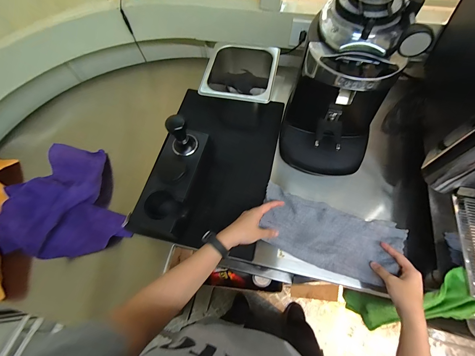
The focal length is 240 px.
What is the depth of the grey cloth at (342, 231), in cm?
51.1
